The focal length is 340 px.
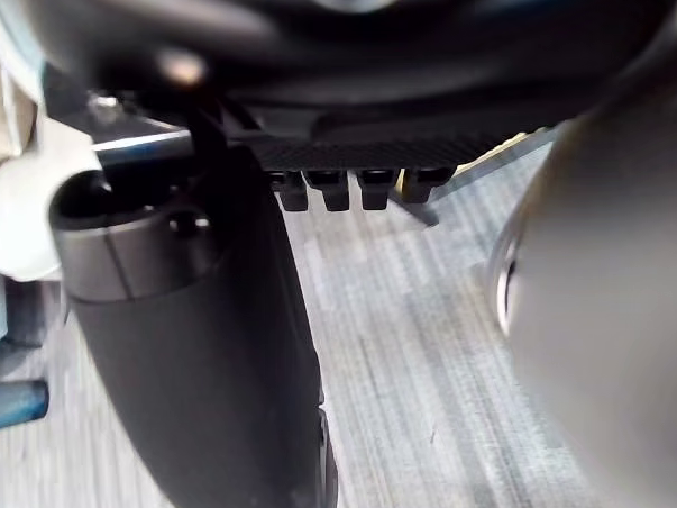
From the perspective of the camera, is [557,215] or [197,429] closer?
[197,429]

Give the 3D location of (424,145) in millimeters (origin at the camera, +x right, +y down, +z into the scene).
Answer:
(16, -20, 63)

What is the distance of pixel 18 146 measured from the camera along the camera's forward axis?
601 mm

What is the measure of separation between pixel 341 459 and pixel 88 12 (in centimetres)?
74.0

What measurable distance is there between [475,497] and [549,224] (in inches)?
23.14

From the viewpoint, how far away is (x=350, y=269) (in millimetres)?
712

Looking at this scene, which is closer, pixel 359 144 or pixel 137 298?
pixel 137 298

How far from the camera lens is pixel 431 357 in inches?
23.27

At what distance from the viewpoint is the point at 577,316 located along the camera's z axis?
97mm

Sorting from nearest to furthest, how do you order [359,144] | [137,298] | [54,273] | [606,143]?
[137,298]
[359,144]
[606,143]
[54,273]

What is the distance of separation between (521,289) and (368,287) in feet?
1.856

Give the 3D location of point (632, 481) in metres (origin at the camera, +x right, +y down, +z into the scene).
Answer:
(0.075, 0.058, 0.083)

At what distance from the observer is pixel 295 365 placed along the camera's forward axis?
5.0 cm

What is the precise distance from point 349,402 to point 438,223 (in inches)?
15.29

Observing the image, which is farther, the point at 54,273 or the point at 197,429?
the point at 54,273

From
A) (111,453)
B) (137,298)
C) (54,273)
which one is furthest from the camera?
(111,453)

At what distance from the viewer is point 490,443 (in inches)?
20.58

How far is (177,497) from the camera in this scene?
47mm

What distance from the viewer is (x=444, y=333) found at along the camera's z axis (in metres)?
0.588

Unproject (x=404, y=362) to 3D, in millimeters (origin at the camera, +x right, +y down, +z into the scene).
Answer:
(123, 200, 614)

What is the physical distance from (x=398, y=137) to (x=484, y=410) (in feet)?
1.943

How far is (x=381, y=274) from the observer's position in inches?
26.49
